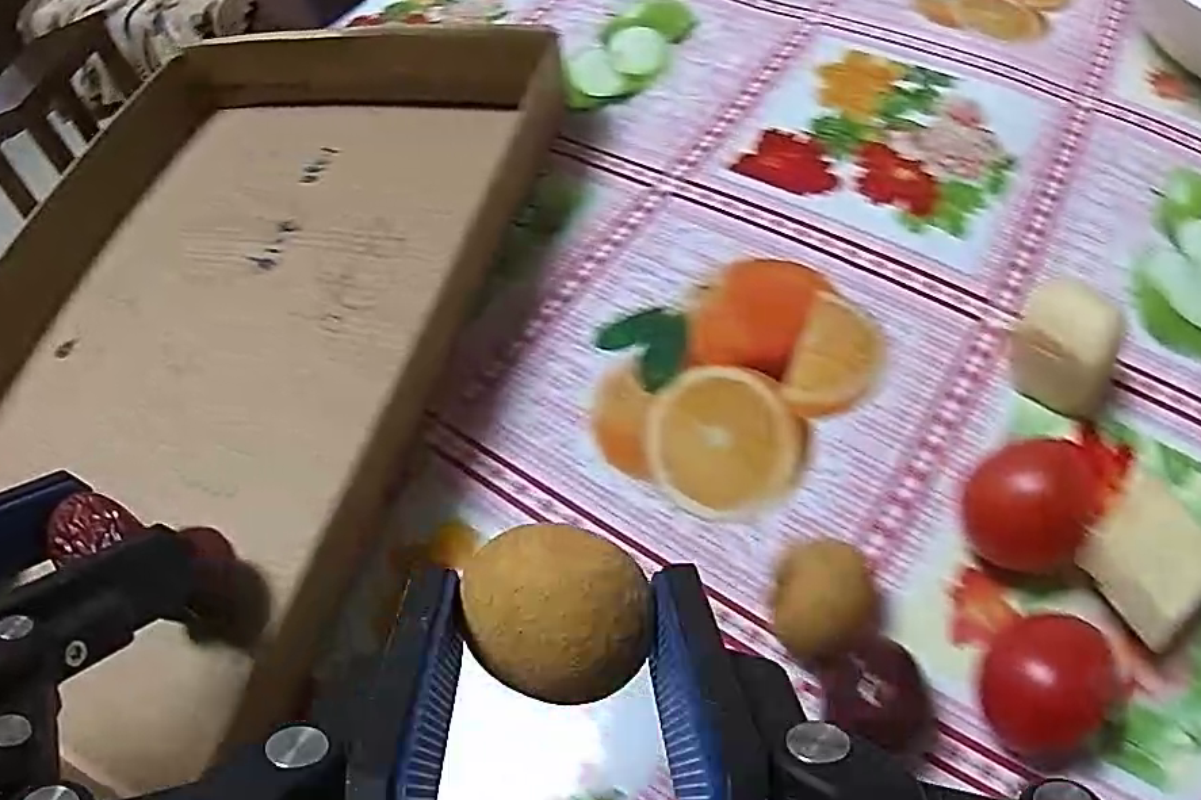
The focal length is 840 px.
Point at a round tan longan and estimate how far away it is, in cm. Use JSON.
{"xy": [555, 615], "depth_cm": 11.0}
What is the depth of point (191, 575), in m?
0.166
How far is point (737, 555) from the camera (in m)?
0.204
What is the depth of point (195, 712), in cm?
20.1
